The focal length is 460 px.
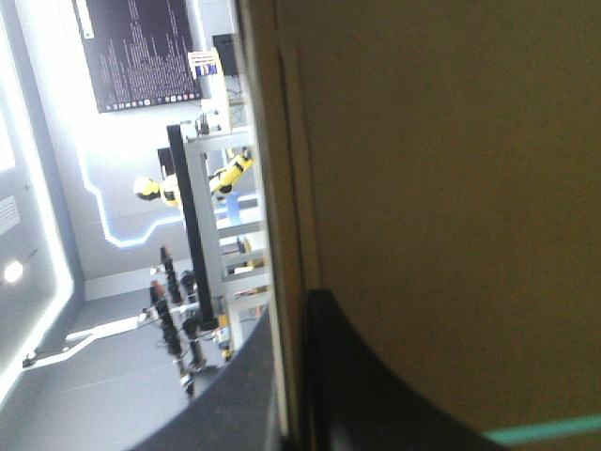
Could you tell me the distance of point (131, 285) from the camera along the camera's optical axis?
15.956 feet

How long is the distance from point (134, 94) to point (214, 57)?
164.5 centimetres

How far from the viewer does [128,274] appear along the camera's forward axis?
483.4 centimetres

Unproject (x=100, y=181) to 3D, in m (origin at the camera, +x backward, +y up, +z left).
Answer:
(-4.558, 0.201, 1.917)

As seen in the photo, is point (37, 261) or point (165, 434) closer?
point (165, 434)

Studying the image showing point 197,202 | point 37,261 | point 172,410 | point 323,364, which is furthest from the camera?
point 37,261

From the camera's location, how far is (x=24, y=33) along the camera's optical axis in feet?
13.479

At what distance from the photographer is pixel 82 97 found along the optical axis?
4.350 metres

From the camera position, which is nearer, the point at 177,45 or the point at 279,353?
the point at 279,353

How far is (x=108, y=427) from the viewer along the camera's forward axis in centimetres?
316.0

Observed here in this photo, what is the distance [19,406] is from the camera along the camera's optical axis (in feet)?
11.045

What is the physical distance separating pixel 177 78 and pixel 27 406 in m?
3.009

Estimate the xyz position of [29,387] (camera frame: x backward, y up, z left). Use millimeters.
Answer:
(-3532, -1396, 2009)

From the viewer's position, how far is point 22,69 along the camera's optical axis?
3.996 meters

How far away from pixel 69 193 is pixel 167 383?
2.152 metres

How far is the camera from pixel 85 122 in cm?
442.2

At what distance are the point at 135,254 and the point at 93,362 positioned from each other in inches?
49.98
